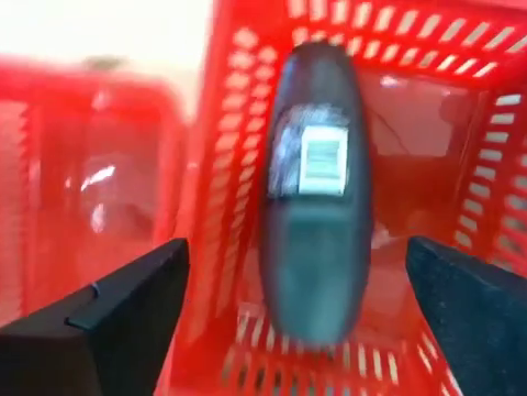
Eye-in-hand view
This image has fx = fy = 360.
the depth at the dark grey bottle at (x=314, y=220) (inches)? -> 5.1 in
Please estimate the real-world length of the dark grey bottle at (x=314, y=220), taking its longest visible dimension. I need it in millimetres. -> 117 mm
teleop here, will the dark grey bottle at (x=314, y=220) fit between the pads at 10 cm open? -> yes
